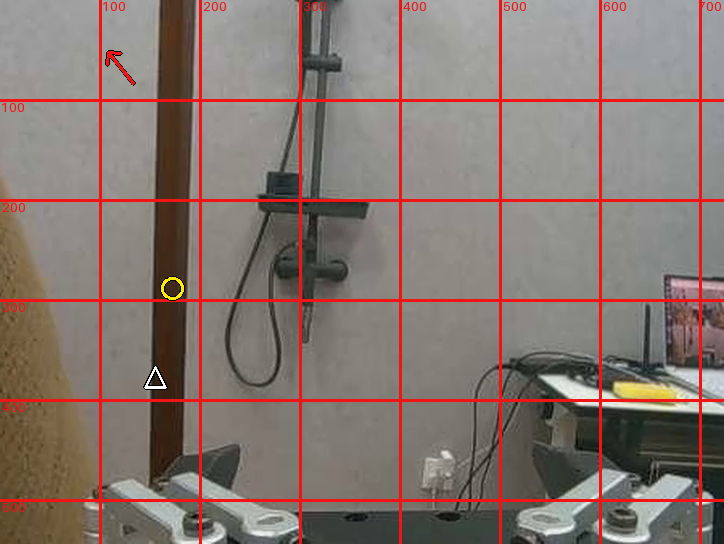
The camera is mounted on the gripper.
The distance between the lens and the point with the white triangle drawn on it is 3.0 feet.
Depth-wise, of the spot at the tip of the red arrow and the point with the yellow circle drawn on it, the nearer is the point with the yellow circle drawn on it.
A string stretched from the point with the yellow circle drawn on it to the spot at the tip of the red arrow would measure 3.5 feet.
